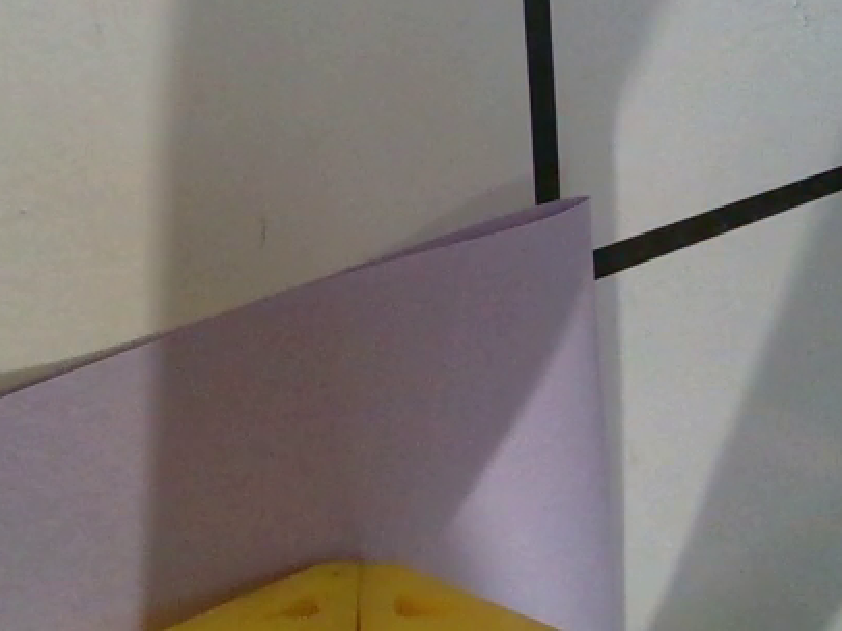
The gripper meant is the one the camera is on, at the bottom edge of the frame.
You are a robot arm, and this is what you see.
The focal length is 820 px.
> Is it an upward or downward move in the gripper's image to point at the paper at (399, 412)?
(A) up
(B) down
(A) up
